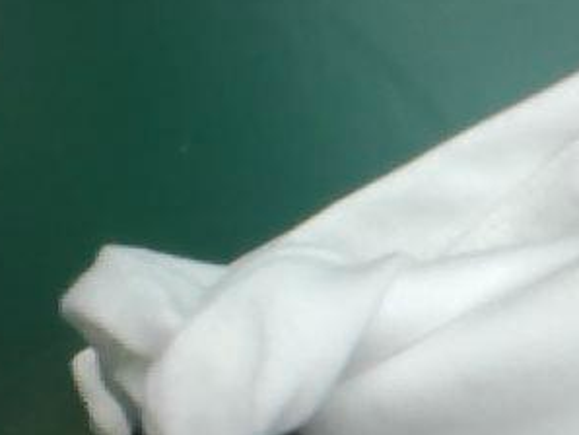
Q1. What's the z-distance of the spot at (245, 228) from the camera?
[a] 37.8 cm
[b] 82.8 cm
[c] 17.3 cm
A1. [c] 17.3 cm

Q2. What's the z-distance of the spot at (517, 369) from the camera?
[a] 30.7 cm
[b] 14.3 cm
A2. [b] 14.3 cm

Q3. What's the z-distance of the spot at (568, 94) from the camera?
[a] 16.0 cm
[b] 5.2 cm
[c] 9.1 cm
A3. [a] 16.0 cm

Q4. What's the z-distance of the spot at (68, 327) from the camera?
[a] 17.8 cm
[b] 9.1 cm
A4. [a] 17.8 cm

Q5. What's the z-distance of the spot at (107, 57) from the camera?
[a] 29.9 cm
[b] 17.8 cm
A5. [b] 17.8 cm

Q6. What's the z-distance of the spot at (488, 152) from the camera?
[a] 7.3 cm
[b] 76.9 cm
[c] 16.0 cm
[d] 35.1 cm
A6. [c] 16.0 cm

